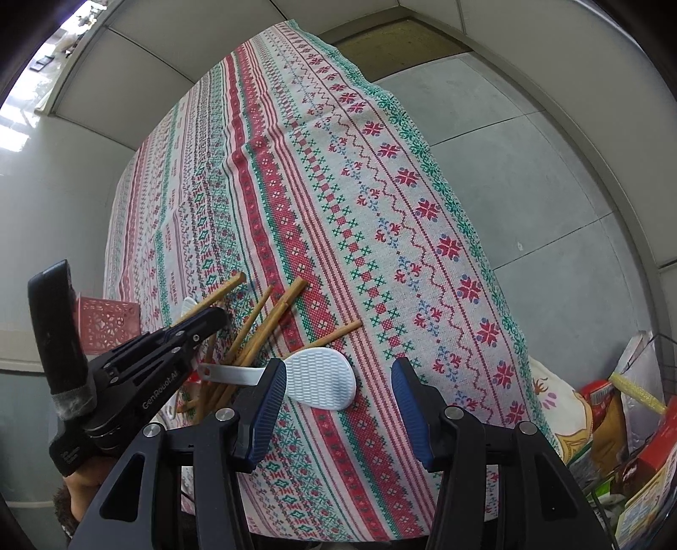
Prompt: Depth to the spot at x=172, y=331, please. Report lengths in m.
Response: That's 0.17 meters.

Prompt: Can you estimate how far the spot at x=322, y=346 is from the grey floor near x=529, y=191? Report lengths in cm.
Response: I'd say 51 centimeters.

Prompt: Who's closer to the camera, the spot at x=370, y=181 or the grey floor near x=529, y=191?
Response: The spot at x=370, y=181 is nearer.

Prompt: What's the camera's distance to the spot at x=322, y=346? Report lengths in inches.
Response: Close to 7 inches.

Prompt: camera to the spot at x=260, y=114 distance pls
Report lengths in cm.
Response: It's roughly 24 centimeters from the lens.

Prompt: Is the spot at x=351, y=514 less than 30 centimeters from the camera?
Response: yes

